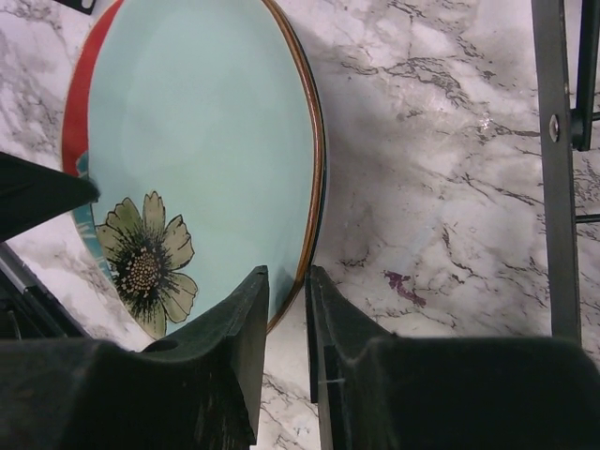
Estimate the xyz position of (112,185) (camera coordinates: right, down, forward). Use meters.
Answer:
(-0.126, -0.028, 0.242)

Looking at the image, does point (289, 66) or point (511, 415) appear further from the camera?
point (289, 66)

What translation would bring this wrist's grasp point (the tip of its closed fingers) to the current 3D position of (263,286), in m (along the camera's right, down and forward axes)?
(-0.009, 0.002, -0.011)

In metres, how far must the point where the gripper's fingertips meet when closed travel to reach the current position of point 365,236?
0.07

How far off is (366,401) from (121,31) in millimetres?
239

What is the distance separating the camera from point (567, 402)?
30mm

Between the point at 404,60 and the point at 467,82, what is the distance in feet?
0.11

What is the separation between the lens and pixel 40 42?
315 mm

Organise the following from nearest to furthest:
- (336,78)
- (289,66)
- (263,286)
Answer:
(263,286), (289,66), (336,78)

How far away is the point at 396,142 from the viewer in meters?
0.19

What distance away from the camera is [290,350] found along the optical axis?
233 millimetres

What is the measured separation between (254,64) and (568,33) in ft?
0.45

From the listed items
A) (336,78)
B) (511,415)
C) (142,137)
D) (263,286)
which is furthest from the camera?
(142,137)

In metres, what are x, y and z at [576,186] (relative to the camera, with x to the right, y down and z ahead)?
(0.118, -0.018, 0.156)

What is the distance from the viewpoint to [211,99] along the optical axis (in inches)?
7.64

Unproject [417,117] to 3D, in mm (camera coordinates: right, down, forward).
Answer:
(57, -55, 183)

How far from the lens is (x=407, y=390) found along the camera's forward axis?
0.101 ft

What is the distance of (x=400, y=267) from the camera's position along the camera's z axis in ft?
0.64

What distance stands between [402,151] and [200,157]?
0.11 m

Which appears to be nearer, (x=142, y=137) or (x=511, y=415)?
(x=511, y=415)

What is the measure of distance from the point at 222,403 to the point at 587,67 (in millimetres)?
126

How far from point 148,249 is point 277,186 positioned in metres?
0.10

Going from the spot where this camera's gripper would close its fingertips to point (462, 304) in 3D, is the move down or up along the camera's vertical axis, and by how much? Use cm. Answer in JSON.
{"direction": "down", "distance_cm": 1.9}

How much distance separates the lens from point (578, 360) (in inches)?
1.26

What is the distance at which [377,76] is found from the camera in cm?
18.9

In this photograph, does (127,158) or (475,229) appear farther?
(127,158)

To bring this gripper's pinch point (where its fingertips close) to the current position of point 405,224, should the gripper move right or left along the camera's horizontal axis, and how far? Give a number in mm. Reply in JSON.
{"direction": "right", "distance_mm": 59}
